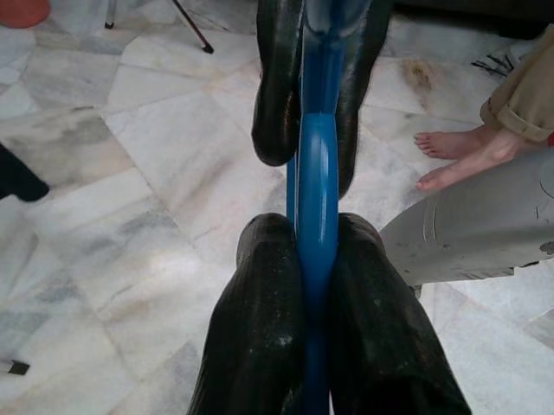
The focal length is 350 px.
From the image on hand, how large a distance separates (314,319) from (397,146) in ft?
3.57

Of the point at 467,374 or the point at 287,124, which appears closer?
the point at 287,124

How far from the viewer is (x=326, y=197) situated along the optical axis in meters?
0.08

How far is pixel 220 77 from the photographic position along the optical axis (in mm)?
1170

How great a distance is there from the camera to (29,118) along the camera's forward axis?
1.08m

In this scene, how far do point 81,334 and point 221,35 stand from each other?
3.481 feet

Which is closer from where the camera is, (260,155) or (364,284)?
(364,284)

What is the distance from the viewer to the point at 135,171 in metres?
1.00

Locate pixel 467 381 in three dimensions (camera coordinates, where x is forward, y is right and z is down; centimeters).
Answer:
(78.7, 42.4, 39.9)

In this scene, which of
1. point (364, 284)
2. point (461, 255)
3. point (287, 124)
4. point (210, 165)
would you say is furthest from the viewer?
point (210, 165)

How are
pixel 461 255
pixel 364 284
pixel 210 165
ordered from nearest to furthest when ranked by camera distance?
pixel 364 284
pixel 461 255
pixel 210 165

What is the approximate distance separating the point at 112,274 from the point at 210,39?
88.2cm

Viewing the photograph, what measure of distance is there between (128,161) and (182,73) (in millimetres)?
375

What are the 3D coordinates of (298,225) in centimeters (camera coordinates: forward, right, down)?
(7.6, 0.4, 0.4)

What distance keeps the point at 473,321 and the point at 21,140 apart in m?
1.35

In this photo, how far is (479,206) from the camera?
0.883ft

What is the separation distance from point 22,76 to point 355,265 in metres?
1.47

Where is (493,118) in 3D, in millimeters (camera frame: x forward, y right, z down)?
(896, 548, -227)

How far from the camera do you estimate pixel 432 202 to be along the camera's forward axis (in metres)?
0.31

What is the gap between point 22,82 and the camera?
114.8cm

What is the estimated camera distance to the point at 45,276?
2.832 feet

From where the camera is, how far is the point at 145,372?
76.8 centimetres

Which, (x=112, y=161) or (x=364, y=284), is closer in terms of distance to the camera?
(x=364, y=284)
